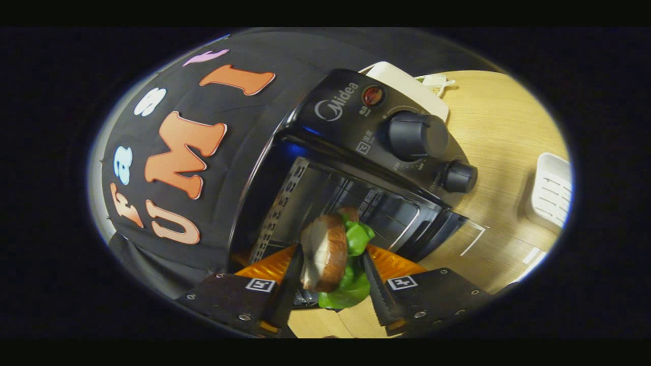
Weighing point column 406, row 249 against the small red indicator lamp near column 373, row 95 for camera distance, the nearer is the small red indicator lamp near column 373, row 95.
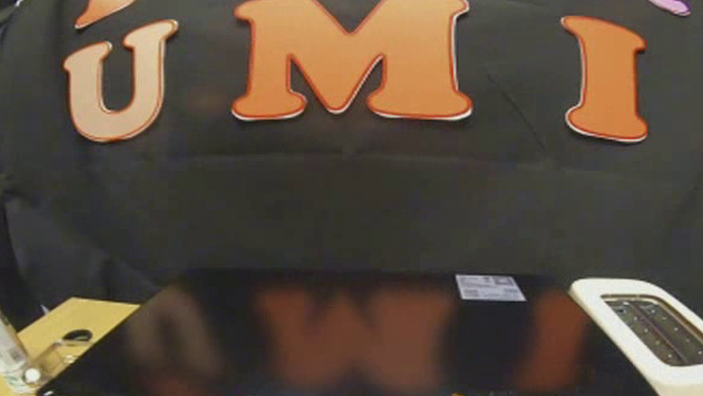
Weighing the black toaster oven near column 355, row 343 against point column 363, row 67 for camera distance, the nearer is the black toaster oven near column 355, row 343.
